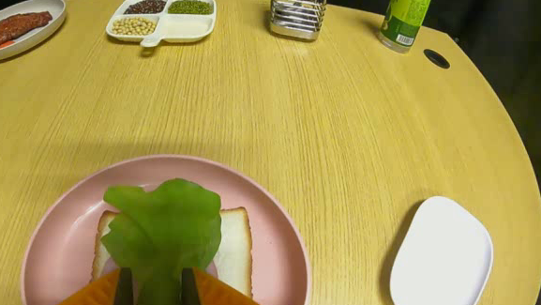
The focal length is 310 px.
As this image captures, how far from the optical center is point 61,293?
153 millimetres

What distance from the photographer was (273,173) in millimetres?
280

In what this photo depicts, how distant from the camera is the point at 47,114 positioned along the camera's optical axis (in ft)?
0.88

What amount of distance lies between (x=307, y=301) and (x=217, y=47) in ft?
1.18

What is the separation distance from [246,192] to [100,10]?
476 mm

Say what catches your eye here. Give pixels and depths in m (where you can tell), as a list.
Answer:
- green bottle (409, 1)
- pink plate (59, 251): 0.170 m
- leafy greens (164, 228)
- wooden table (303, 111): 0.338 m
- white tray (442, 266)

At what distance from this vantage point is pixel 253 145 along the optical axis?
29.6cm

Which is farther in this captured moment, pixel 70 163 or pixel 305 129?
pixel 305 129

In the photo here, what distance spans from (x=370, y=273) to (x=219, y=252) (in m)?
0.14

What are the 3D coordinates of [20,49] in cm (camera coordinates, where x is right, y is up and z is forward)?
(-35.6, 18.6, 32.1)

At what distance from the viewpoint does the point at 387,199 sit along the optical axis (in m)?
0.28

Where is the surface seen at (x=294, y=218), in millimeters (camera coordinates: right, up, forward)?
(23, -62, 256)

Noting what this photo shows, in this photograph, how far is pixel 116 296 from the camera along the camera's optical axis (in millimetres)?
103

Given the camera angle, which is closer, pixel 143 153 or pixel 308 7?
pixel 143 153

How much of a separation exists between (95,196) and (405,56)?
510 millimetres

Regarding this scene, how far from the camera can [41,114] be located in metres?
0.27

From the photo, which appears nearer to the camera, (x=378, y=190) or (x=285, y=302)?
(x=285, y=302)

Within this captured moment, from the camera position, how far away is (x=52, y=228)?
0.17 meters
